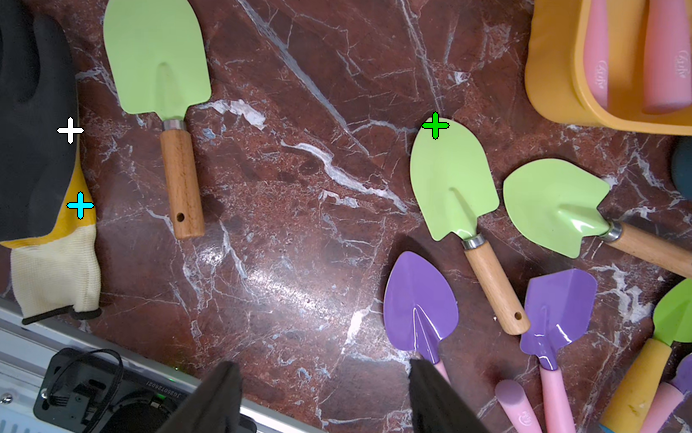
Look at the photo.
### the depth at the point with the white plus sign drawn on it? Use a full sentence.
From the look of it, the point with the white plus sign drawn on it is 19.3 cm from the camera.

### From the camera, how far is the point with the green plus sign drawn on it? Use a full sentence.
The scene depth at the point with the green plus sign drawn on it is 25.1 cm.

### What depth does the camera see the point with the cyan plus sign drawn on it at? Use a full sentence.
The camera's distance to the point with the cyan plus sign drawn on it comes out to 21.3 cm.

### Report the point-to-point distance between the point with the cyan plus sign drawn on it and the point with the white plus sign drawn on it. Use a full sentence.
A straight line from the point with the cyan plus sign drawn on it to the point with the white plus sign drawn on it would be 5.6 cm long.

